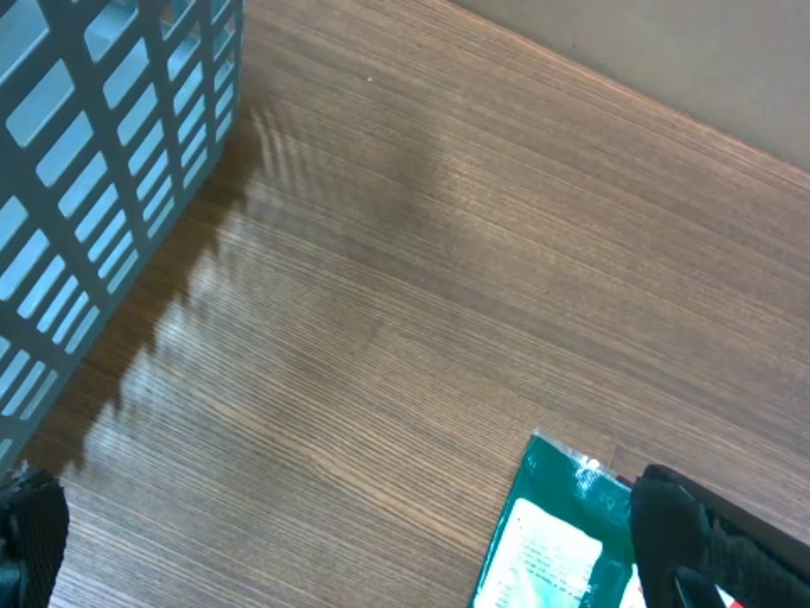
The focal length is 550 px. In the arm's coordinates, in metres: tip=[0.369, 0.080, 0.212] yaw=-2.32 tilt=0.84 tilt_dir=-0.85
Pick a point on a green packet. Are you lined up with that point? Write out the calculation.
Green packet: pixel (559, 556)
Spot straight below the gripper: (305, 513)
Gap right in the image ~ 0.141 m
Gap up in the image ~ -0.021 m
Image right, in the arm's axes = (cos(yaw), sin(yaw)) = (cos(-2.32), sin(-2.32)) = (-0.681, -0.732)
Image up, in the arm's axes = (-sin(yaw), cos(yaw)) = (0.732, -0.681)
Move = gap right * image right + gap up * image up = 0.141 * (-0.681, -0.732) + (-0.021) * (0.732, -0.681) = (-0.111, -0.089) m
Target = tip + move = (0.369, 0.080) + (-0.111, -0.089) = (0.258, -0.009) m
Length of the move = sqrt((-0.111)**2 + (-0.089)**2) = 0.142 m
Lined up (within 0.02 m)? 0.142 >= 0.02, so no
